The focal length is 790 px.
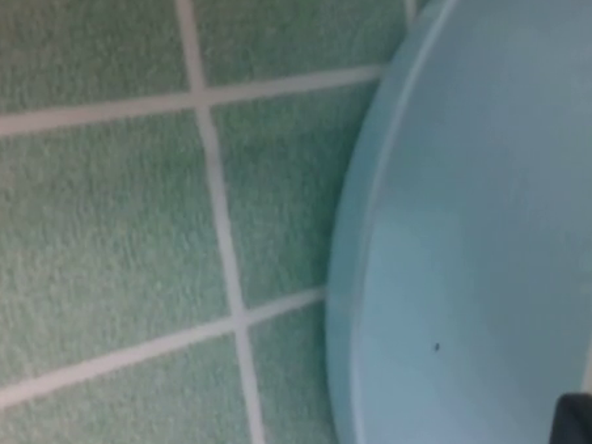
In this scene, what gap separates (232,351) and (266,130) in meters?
0.038

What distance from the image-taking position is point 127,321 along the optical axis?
0.126 m

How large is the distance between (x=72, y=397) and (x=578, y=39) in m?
0.122

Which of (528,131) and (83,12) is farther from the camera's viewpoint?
(528,131)

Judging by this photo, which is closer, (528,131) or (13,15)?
(13,15)

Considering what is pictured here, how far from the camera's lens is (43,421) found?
0.120 meters

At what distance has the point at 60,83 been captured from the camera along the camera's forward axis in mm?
117

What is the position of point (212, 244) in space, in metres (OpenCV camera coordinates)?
(-0.014, 0.004, 0.132)

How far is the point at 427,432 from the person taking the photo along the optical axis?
158 mm

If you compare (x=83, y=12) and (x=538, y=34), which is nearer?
(x=83, y=12)

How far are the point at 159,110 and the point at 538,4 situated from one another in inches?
3.24

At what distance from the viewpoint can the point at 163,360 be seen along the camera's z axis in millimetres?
130

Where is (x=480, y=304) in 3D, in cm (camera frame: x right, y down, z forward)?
(3.8, 1.7, 16.2)

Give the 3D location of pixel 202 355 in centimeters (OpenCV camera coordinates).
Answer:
(-1.6, 2.3, 13.3)

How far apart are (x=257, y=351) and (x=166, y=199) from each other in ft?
0.105

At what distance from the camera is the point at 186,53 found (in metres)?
0.126

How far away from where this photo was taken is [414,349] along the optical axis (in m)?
0.154

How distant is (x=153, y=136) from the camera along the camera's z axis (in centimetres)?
12.5

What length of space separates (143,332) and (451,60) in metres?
0.076

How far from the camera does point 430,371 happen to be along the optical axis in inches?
6.17
